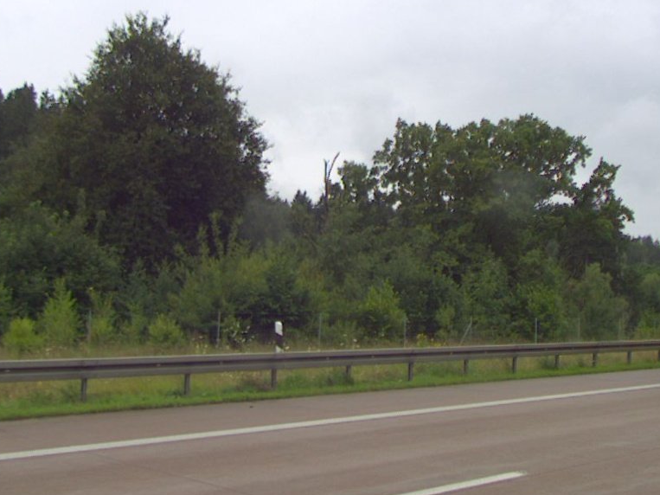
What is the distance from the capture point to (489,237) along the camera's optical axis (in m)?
58.5

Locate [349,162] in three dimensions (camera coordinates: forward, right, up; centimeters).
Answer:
(6644, 130, 619)

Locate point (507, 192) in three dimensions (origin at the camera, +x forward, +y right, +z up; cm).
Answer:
(5436, 1074, 318)

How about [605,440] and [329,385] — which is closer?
[605,440]

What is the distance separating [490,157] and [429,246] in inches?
256

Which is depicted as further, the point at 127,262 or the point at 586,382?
the point at 127,262

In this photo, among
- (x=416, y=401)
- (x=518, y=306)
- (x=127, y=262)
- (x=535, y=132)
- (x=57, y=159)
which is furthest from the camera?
(x=535, y=132)

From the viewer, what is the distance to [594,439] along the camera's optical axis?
10.2 meters

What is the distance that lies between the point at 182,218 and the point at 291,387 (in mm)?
34105

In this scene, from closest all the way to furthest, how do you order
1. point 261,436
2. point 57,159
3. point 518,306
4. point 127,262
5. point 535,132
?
1. point 261,436
2. point 127,262
3. point 57,159
4. point 518,306
5. point 535,132

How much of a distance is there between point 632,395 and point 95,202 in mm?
34010

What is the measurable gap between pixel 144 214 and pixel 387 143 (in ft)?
83.5

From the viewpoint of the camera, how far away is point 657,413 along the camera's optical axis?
1311 centimetres

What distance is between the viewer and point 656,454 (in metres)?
9.21

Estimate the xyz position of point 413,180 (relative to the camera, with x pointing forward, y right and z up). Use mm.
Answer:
(59684, 5518, 4332)

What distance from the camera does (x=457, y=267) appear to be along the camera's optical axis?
175 feet

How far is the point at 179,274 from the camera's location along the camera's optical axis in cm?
4301

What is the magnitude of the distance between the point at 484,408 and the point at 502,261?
1522 inches

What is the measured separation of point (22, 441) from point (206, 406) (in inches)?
166

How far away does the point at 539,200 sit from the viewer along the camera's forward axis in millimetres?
62873

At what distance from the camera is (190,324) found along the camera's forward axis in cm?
3455

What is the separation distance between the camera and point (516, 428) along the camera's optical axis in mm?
11022

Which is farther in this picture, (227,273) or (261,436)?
(227,273)
